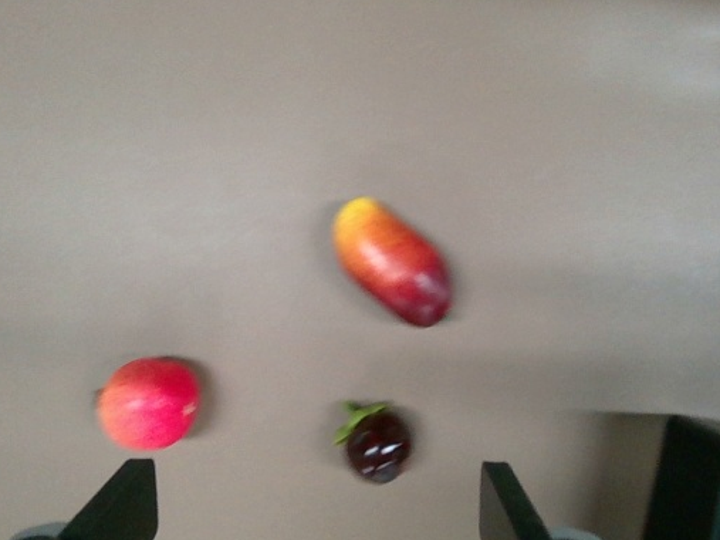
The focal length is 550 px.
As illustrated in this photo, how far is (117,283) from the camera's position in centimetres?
50.3

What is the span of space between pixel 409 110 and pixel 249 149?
0.146 meters

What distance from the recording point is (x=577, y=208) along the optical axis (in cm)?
47.9

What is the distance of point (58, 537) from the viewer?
0.111 meters

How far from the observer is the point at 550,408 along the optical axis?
0.486 meters

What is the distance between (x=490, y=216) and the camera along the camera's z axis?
483mm

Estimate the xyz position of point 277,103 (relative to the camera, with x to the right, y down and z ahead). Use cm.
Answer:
(-7.3, -14.8, 49.0)

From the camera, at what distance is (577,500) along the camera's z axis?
0.488 meters

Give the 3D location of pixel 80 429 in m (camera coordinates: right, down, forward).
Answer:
(-0.264, 0.151, 0.510)

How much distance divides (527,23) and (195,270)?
36.3 centimetres

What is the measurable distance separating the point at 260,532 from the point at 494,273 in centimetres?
32.1

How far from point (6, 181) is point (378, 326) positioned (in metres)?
0.370

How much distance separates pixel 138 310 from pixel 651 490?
0.490 m

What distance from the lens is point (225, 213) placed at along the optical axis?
1.624ft

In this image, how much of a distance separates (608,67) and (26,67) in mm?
519

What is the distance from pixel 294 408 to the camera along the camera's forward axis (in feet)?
1.635

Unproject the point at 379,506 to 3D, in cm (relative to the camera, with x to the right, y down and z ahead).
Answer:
(1.8, 21.6, 49.7)

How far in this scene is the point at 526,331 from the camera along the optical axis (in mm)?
485
